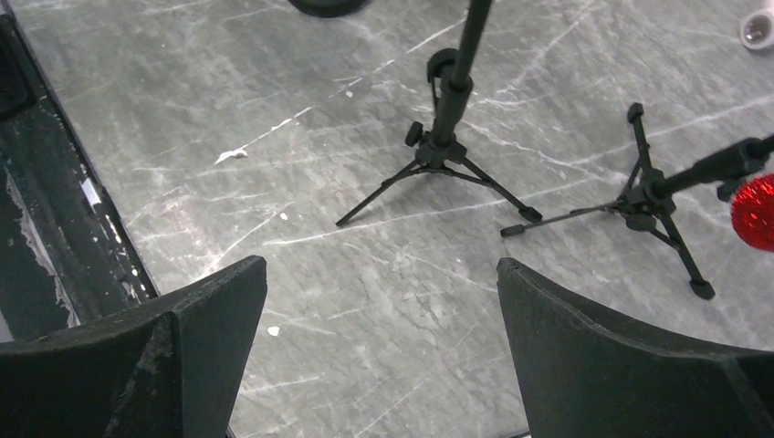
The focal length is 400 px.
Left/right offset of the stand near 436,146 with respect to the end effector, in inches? right: 1.6 in
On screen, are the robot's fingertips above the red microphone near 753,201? no
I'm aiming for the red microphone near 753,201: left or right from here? right
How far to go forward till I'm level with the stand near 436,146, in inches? around 6.7 in
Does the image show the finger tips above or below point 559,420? above
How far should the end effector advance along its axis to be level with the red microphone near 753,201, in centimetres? around 4.5 cm
